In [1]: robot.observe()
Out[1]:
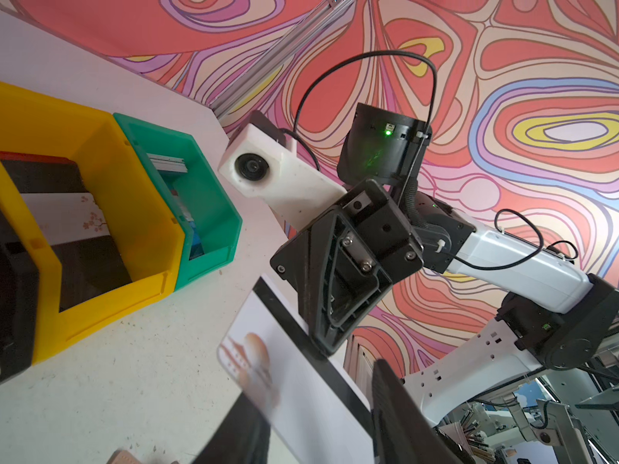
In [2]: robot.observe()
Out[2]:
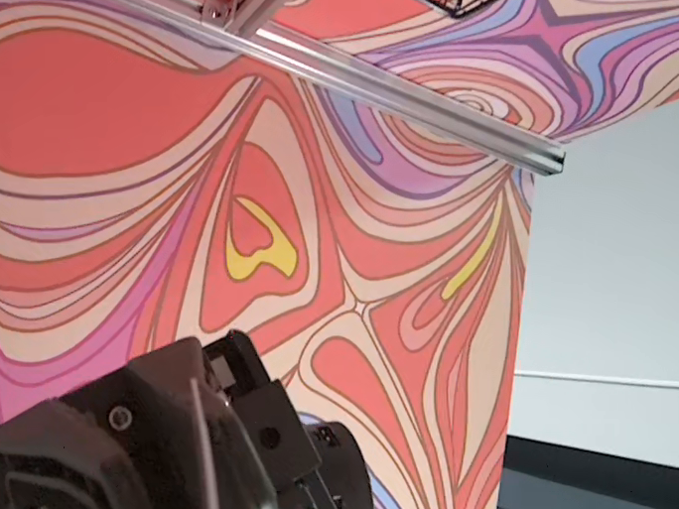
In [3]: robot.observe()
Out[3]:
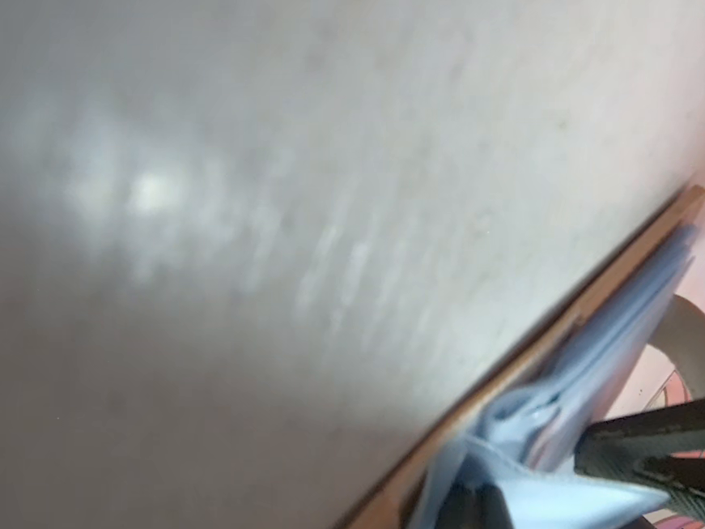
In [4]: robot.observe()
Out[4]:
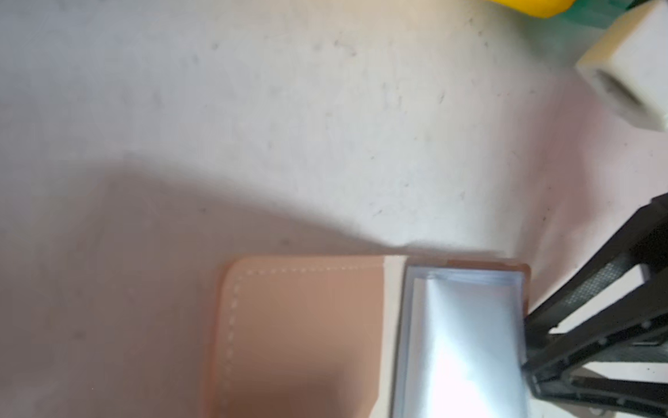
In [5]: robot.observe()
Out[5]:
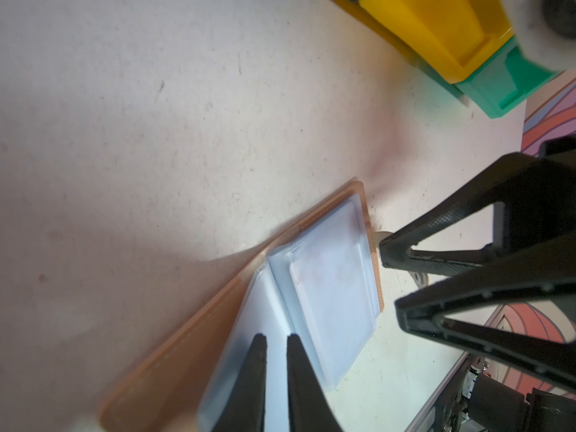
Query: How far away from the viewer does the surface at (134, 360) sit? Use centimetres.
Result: The surface at (134, 360) sits about 8.7 cm away.
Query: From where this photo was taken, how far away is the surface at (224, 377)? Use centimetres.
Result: About 11.2 cm from the camera.
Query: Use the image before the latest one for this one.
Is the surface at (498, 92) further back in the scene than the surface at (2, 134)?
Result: yes
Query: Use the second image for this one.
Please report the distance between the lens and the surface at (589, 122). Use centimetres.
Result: Looks like 99.9 cm.
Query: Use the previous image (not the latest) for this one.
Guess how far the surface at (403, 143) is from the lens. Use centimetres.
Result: 12.7 cm.
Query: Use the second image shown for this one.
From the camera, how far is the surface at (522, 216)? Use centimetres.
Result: Approximately 102.1 cm.
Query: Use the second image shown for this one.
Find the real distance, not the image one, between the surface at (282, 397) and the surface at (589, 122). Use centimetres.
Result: I'd say 88.5 cm.
